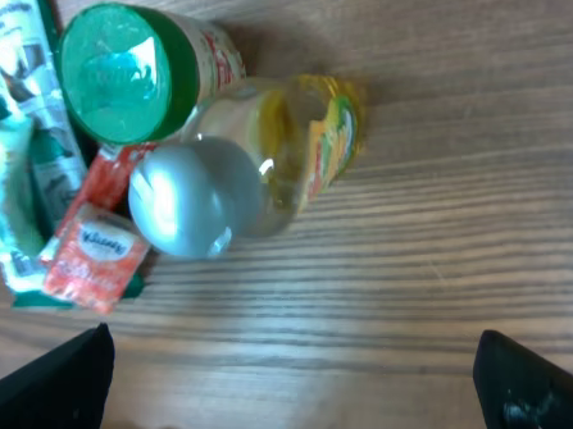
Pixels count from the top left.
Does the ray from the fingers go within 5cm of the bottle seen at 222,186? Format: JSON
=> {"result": true}
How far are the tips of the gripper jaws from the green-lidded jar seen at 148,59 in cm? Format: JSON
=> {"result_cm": 14.9}
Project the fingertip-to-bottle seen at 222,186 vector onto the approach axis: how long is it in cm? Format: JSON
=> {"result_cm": 2.8}
